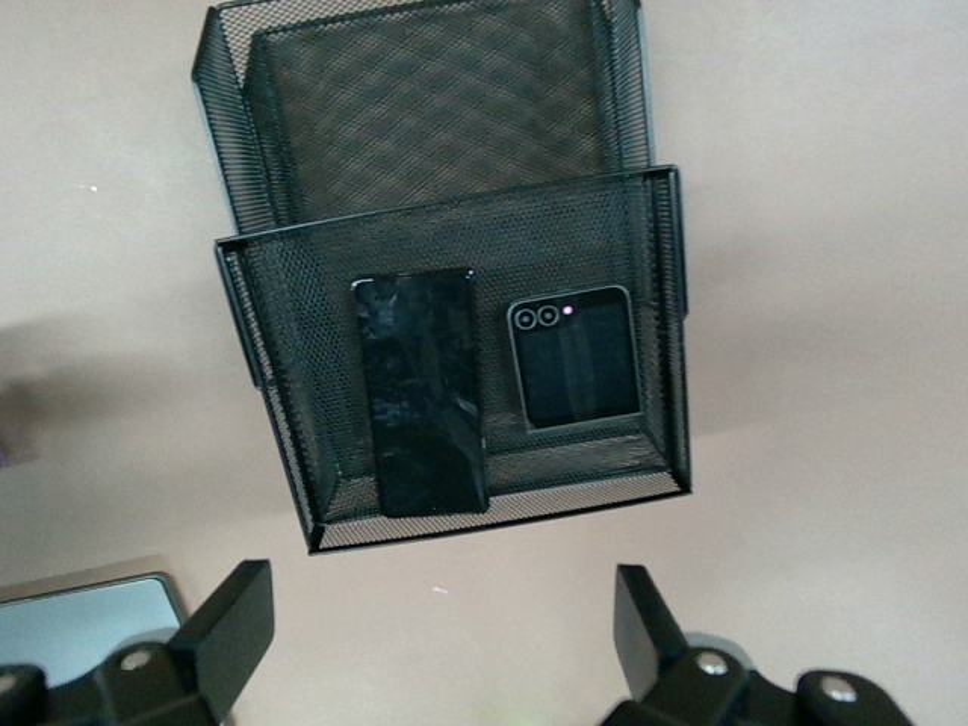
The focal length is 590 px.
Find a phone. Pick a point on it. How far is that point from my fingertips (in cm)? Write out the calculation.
Where the fingertips would meet: at (449, 578), depth: about 16.4 cm
Phone: at (418, 336), depth: about 34.4 cm
Ahead = object depth - fingertip depth = 34.4 - 16.4 = 18.0 cm
Right of the fingertips: about -3.0 cm
Down from the fingertips: about -7.7 cm
Total distance = sqrt(ahead^2 + right^2 + down^2) = sqrt(18.0^2 + (-3.0)^2 + (-7.7)^2) = 19.8 cm
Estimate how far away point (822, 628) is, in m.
0.589
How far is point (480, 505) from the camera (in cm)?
37.3
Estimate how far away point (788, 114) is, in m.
0.444
